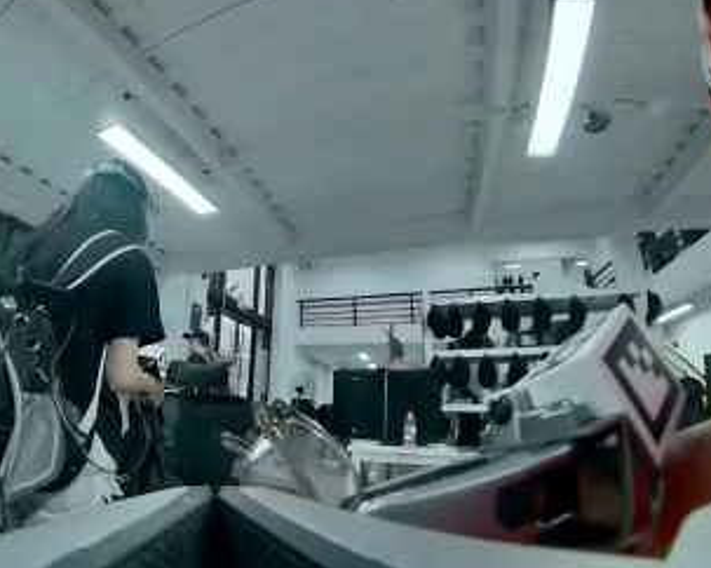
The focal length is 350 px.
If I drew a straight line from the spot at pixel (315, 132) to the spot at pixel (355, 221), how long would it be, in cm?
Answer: About 143 cm, straight-line.
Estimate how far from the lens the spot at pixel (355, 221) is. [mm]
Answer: Close to 3914 mm.
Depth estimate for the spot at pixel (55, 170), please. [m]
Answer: The camera is 2.35 m from the spot at pixel (55, 170).
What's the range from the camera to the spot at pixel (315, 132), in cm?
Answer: 258 cm from the camera.
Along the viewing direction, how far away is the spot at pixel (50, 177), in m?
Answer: The spot at pixel (50, 177) sits about 2.43 m away.
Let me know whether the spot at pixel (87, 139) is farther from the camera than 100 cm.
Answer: Yep.
